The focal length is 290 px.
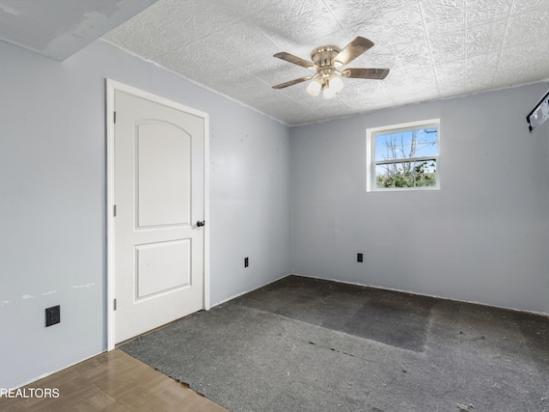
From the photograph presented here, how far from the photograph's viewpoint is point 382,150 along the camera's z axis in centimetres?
386

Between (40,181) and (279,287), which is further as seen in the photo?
(279,287)

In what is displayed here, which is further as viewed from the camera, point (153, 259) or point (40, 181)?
point (153, 259)

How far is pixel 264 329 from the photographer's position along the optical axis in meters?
2.62

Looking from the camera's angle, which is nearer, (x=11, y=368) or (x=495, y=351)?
(x=11, y=368)

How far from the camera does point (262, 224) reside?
3.98 meters

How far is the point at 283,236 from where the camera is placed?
438 centimetres

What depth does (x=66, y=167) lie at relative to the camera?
80.4 inches

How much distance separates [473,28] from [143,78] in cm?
261

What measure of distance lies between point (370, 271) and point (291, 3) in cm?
321

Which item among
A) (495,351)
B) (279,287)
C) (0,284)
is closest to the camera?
(0,284)

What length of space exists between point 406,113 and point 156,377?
3.75 meters

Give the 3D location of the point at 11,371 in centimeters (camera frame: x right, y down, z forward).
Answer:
(-162, 103, 180)

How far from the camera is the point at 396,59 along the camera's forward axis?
244 cm

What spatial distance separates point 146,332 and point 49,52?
7.33 ft

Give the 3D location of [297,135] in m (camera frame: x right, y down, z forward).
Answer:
(0.37, -1.11, 4.49)

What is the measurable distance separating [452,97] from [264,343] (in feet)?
11.0

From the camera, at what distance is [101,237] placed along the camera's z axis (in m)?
2.23

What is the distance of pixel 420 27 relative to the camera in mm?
2008

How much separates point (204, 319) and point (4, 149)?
80.1 inches

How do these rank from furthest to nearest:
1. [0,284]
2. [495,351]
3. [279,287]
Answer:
[279,287], [495,351], [0,284]

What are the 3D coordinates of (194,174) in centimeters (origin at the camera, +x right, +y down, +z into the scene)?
(-82, -33, 296)

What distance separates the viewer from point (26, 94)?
188cm
